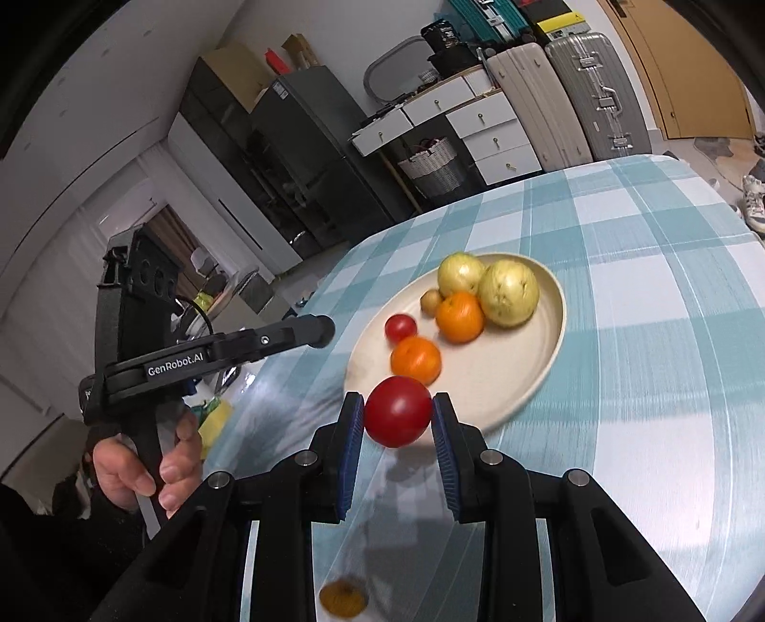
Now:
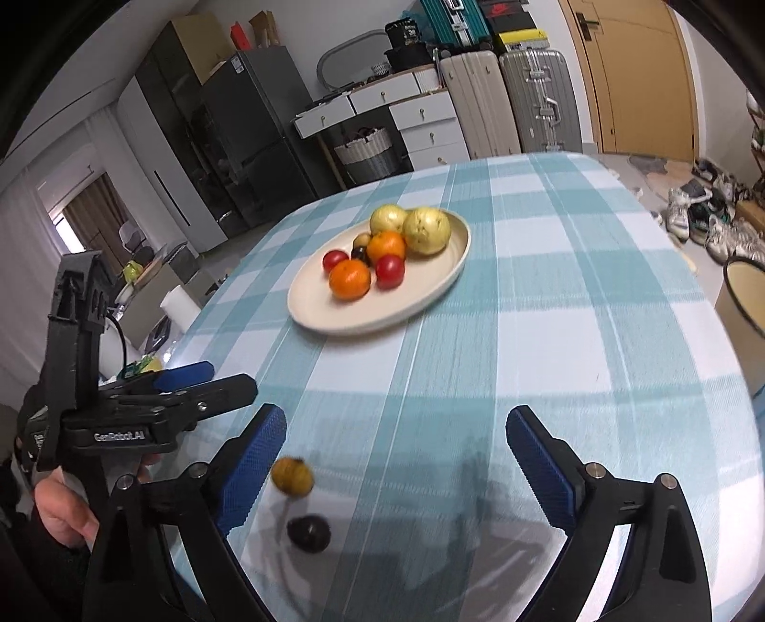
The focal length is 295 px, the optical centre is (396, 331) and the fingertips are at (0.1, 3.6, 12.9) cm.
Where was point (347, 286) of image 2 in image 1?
[413, 373]
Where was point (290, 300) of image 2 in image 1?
[353, 369]
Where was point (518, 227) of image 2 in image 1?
[619, 275]
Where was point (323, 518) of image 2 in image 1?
out of view
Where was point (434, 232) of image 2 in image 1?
[518, 300]
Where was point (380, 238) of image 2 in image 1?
[451, 304]
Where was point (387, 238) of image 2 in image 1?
[460, 303]
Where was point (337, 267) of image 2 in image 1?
[400, 345]
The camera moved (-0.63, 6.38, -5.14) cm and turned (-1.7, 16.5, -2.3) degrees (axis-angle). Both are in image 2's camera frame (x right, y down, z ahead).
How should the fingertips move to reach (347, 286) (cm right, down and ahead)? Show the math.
In image 1: (413, 373)
Lens distortion: small
With the camera's turn undone = (413, 373) rotated by (1.7, -16.5, 2.3) degrees = (325, 364)
Disparity in y = 364 - 286 = 78 px
Pixels from centre = 364 - 331 = 33 px
Depth = (focal length · move down - pixels from centre · move ahead) / disparity = (295 · 6.38 - 33 · (-5.14)) / 78 = (1882.1 - (-169.62)) / 78 = 2051.72 / 78 = 26.3 cm
Right of the camera = (x - centre x) · depth / focal length = (347 - 396) · 26.3 / 295 = -4.4 cm
Down from the camera = (y - centre y) · depth / focal length = (286 - 331) · 26.3 / 295 = -4.0 cm
From the fingertips = (right, down, depth) - fingertips = (-4.4, -4.0, 26.3) - (0.1, 3.6, 12.9) = (-4.5, -7.6, 13.4) cm
If I closed now, would that point be between the fingertips? no
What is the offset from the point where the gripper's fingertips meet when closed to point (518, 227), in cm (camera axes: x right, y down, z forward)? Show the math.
In image 1: (619, 275)
Lens distortion: too large to triangulate
Depth ≈ 27.1 cm
Right of the camera ≈ 12.5 cm
Down from the camera ≈ -10.6 cm
From the fingertips = (right, down, depth) - fingertips = (12.5, -10.6, 27.1) - (0.1, 3.6, 12.9) = (12.4, -14.2, 14.2) cm
If I closed now, would that point be between the fingertips? no
